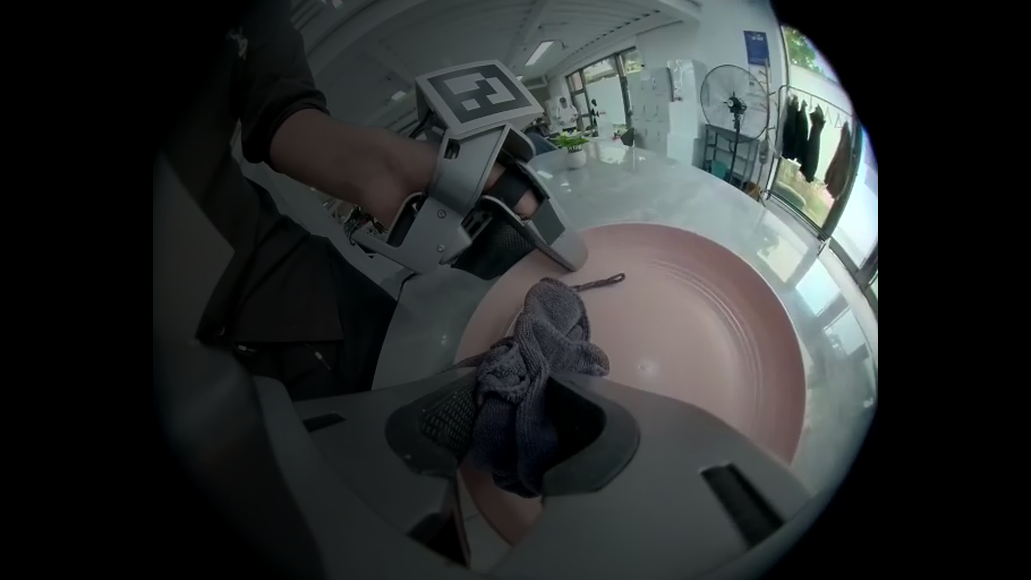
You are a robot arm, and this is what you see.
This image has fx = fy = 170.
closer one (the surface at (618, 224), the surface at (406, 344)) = the surface at (618, 224)
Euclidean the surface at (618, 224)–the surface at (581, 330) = 11.2 centimeters
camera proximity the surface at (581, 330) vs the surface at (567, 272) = the surface at (581, 330)
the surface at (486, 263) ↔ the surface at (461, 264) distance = 2.4 centimeters
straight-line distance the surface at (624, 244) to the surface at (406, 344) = 26.9 centimeters
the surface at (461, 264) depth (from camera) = 16.0 centimeters
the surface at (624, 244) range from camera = 15.1 centimeters
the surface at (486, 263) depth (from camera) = 16.1 centimeters
